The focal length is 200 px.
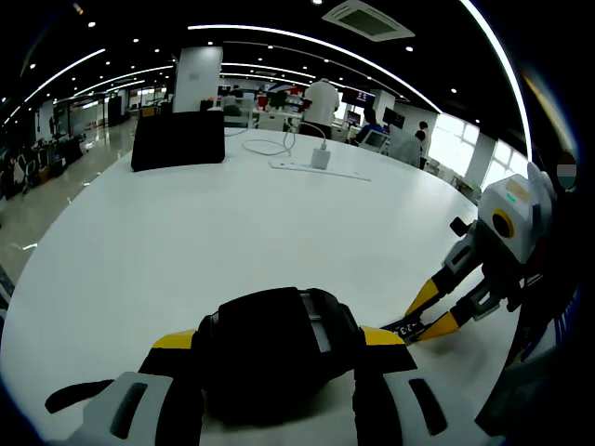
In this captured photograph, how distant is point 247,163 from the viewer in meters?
0.447

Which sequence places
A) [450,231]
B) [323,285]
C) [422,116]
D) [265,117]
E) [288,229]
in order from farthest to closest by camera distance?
[422,116], [265,117], [450,231], [288,229], [323,285]

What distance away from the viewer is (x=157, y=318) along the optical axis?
0.131m

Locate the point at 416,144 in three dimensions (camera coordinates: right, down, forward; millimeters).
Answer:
(1184, -834, 1387)

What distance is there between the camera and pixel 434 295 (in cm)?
15.3

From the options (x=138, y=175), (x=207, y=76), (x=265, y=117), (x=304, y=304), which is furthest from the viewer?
(x=207, y=76)

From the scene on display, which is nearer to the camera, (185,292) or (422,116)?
(185,292)

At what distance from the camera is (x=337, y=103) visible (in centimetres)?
261.9

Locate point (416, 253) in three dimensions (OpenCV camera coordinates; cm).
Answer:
(21.5, 2.9, 27.8)

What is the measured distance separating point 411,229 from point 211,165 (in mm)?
447

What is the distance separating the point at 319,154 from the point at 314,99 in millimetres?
2838

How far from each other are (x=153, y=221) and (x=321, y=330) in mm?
253

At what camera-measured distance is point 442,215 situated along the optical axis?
0.486 meters

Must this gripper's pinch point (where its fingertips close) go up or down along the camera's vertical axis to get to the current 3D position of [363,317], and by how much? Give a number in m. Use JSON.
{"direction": "down", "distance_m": 0.021}

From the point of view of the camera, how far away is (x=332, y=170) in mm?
515

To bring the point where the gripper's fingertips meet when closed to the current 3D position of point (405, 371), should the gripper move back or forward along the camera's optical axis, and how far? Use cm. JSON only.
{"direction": "back", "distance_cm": 5.9}

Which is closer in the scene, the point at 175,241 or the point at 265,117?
the point at 175,241

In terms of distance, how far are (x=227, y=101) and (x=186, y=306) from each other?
3.121 metres

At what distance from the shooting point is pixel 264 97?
308.2 centimetres

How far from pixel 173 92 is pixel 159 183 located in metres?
6.068

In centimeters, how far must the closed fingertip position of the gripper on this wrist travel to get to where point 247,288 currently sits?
7.5

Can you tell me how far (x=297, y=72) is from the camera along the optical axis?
4.643 m

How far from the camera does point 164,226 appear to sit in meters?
0.220

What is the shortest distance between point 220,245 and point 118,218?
174 mm

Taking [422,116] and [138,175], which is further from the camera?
[422,116]

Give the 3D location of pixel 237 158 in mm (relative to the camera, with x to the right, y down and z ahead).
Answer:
(-125, -195, 465)

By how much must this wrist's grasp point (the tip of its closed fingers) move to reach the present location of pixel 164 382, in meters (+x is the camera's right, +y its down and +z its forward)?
(-0.049, -0.004, -0.068)
